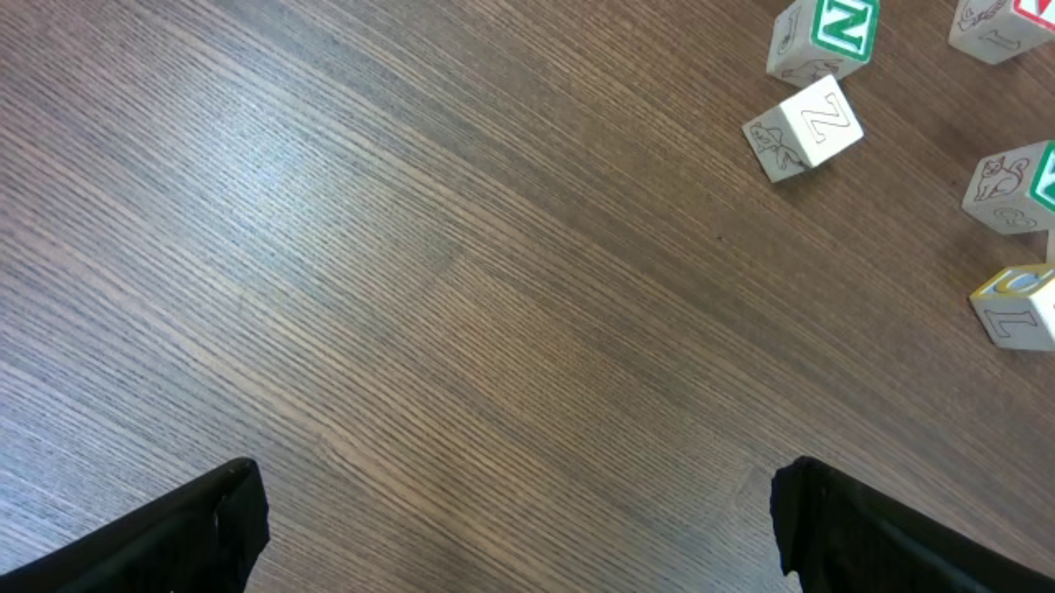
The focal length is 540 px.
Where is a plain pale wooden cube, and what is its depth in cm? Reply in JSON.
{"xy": [808, 129], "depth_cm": 22.4}
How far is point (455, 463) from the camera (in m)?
0.22
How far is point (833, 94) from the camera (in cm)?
22.7
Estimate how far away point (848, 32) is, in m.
0.23
